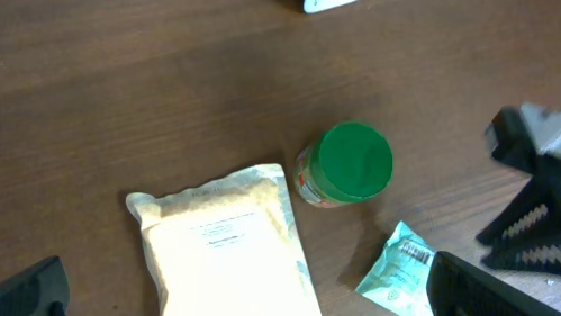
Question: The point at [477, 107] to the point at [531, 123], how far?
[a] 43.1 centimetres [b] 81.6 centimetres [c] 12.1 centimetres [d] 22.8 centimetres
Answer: [d] 22.8 centimetres

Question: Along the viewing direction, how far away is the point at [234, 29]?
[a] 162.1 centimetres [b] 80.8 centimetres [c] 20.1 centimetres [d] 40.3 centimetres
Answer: [d] 40.3 centimetres

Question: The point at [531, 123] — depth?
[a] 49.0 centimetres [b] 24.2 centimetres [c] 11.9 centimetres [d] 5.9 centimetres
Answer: [b] 24.2 centimetres

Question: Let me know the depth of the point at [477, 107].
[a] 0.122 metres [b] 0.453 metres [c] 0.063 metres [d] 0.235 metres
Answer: [b] 0.453 metres

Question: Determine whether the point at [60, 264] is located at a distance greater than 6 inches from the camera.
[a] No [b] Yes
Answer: [a] No

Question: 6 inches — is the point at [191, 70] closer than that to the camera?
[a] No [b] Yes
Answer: [a] No

